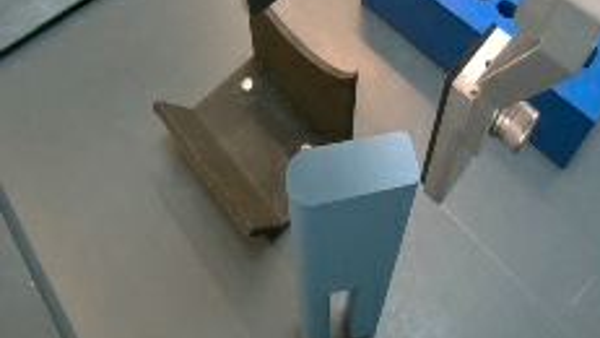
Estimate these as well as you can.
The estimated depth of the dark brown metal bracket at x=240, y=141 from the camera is 34.0 centimetres.
